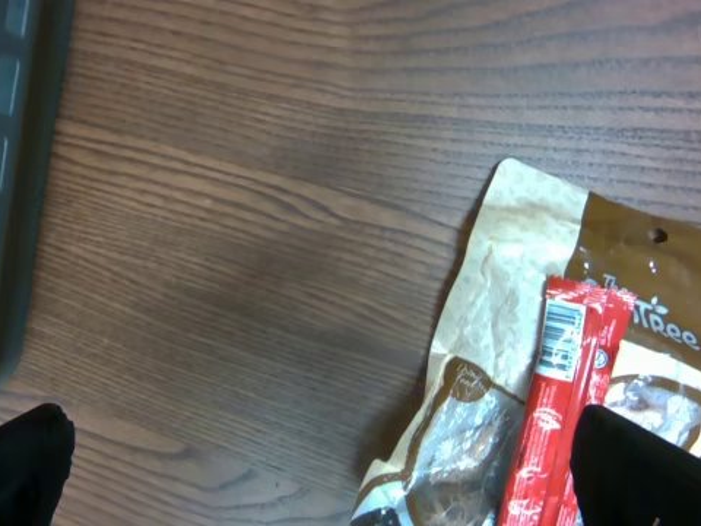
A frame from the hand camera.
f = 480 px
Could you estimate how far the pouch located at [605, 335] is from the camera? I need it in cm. about 20.8 centimeters
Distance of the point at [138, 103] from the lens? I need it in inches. about 10.1 inches
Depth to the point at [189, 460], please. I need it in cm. about 26.8 centimeters
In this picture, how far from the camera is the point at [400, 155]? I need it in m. about 0.244 meters
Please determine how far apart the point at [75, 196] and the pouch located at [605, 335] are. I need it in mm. about 281 millimeters
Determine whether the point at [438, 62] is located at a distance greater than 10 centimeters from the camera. yes
